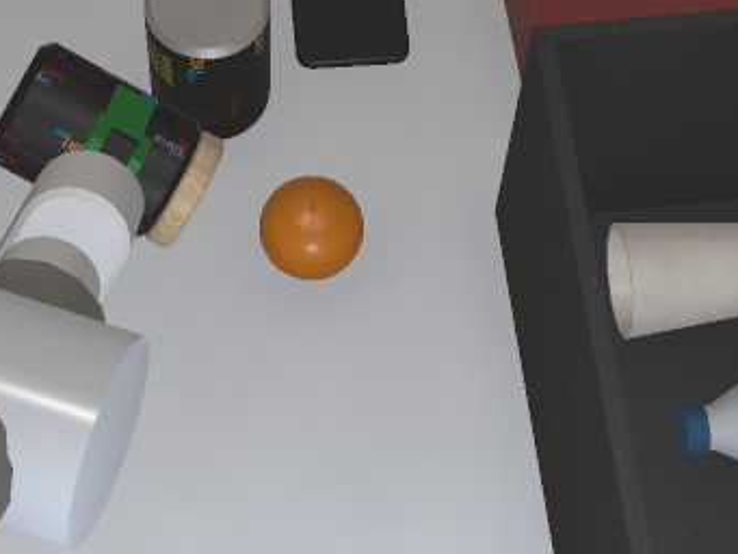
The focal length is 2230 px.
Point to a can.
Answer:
[211, 40]

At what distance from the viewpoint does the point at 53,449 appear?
969 millimetres

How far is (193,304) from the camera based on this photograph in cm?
133.7

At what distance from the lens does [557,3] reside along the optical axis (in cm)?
143.2

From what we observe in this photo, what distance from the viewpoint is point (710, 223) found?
131.1 centimetres

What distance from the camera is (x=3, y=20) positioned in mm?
1413

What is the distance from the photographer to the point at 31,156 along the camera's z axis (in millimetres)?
1231

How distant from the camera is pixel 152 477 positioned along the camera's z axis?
1.29 metres

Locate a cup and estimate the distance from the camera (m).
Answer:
(704, 271), 1.288 m

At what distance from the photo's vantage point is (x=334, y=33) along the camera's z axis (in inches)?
55.51
